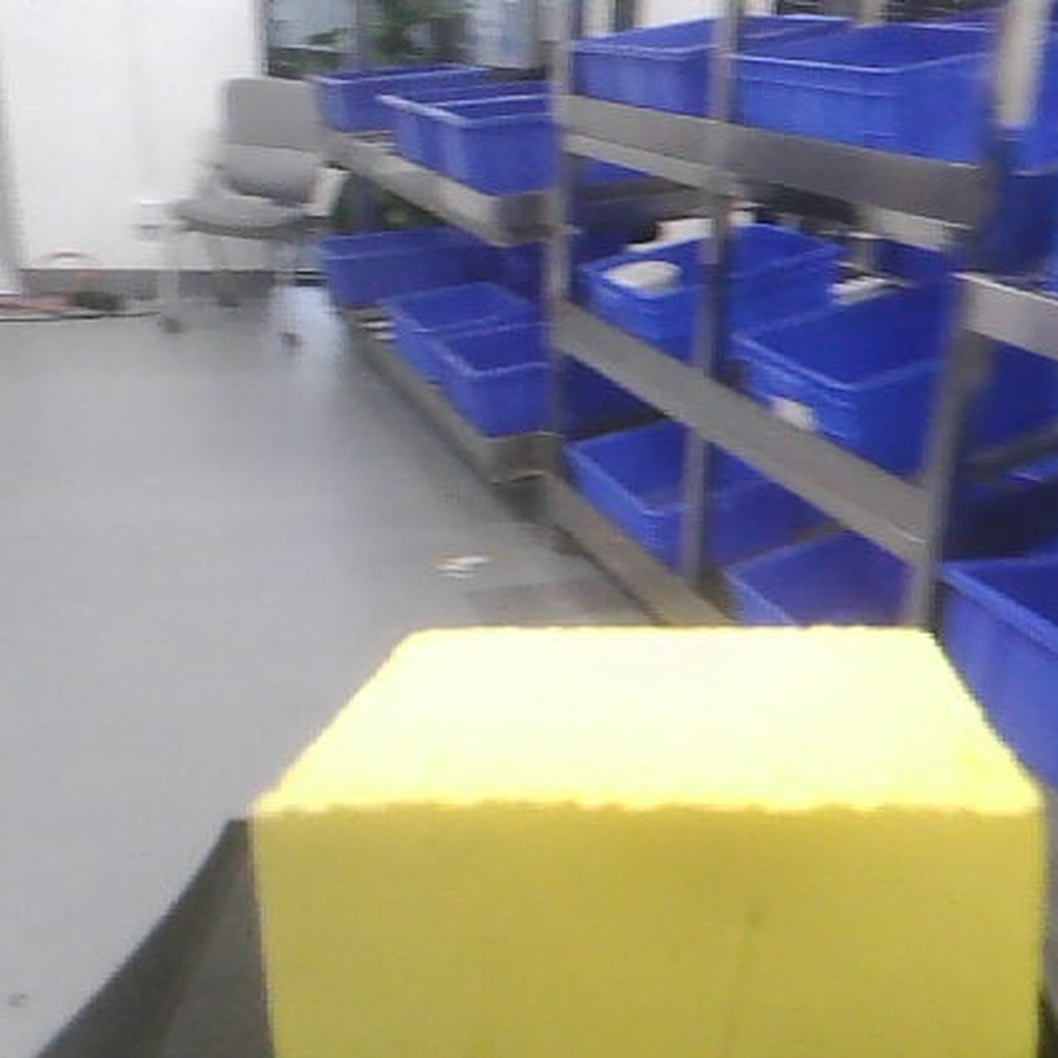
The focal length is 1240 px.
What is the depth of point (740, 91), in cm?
191.5
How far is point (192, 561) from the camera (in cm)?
264.6
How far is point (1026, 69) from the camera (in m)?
1.42
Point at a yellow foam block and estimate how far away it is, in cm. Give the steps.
Pixel: (652, 933)
Opposite edges: (260, 917), (1041, 917)
Span in pixels = 1041 - 260 = 781 px
Real span ≈ 4.9 cm
Distance from the camera = focal length · real span / span in pixels = 1240 · 4.9 / 781 = 7.8 cm
